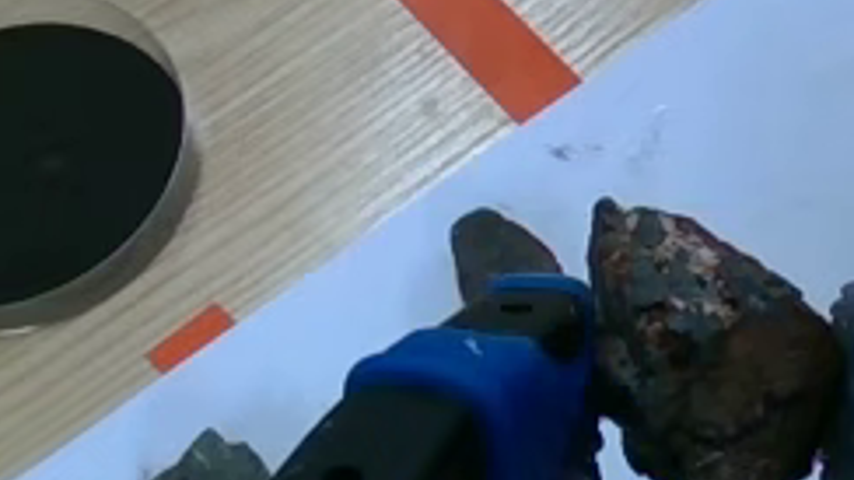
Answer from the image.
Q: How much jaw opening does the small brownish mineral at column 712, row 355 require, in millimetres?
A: About 26 mm.
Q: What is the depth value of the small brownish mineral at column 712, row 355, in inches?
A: About 5.1 in.
